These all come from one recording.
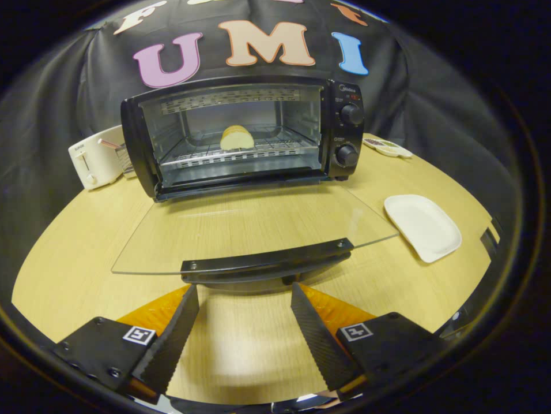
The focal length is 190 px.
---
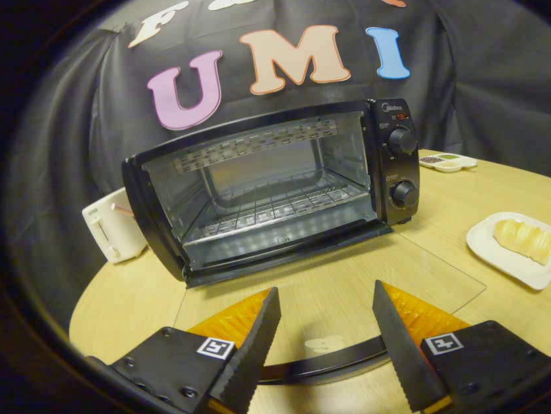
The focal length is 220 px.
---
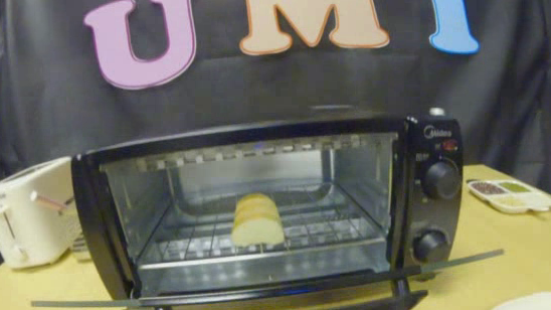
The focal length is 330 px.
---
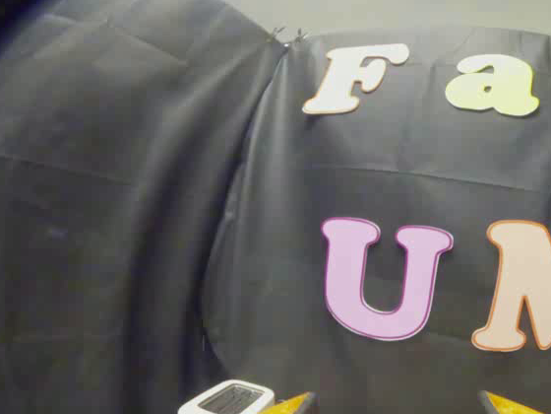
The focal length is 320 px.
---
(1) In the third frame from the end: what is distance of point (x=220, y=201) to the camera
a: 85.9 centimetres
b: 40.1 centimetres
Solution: b
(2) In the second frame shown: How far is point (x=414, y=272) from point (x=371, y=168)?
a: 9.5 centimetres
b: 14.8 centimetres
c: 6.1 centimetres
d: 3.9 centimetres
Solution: b
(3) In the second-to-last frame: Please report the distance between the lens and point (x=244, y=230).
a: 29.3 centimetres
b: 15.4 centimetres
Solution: a
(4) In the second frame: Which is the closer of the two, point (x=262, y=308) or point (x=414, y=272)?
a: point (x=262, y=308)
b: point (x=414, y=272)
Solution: a
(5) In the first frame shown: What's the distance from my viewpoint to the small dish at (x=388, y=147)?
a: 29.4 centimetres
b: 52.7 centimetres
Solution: b
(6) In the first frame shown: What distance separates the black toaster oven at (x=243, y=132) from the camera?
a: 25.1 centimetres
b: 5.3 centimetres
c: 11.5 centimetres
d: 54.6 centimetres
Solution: a
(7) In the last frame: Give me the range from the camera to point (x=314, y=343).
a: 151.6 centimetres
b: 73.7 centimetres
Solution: b
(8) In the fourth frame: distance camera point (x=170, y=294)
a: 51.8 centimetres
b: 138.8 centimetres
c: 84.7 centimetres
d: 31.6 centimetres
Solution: c
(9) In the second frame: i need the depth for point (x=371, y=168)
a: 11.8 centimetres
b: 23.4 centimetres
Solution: b
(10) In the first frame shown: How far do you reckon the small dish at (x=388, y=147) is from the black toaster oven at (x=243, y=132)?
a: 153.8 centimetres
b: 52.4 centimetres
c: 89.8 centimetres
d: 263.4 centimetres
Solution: b
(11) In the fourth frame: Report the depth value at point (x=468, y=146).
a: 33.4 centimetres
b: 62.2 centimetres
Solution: b
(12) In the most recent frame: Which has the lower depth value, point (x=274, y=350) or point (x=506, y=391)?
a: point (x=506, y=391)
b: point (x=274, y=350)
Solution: a
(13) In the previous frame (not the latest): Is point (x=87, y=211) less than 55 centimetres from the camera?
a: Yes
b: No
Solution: a
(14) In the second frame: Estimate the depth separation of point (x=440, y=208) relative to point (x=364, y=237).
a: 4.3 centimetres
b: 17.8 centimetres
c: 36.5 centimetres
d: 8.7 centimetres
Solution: a
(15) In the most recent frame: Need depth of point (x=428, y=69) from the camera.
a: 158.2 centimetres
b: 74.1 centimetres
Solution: b
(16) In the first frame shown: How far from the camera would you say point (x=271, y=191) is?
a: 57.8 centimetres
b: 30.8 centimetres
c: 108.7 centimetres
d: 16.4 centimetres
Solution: b
